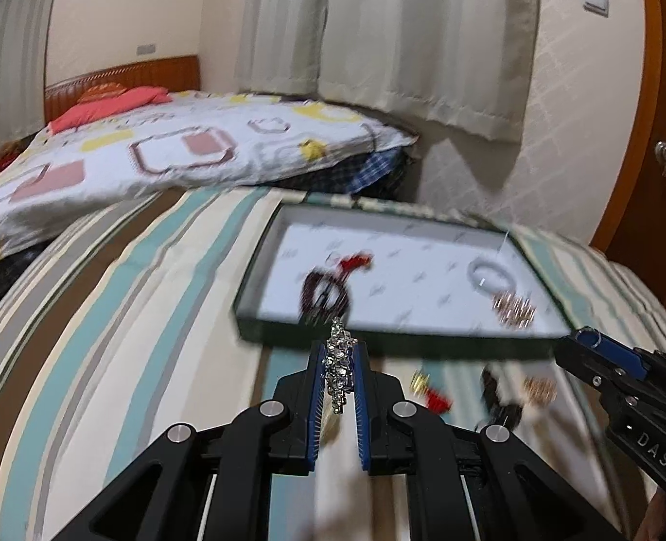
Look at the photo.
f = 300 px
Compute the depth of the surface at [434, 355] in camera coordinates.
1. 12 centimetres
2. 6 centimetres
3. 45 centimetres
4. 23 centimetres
4
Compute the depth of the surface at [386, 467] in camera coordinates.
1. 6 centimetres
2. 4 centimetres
1
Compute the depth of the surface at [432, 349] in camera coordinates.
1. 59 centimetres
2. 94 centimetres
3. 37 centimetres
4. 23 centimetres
4
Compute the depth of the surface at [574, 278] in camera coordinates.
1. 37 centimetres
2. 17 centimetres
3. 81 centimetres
1
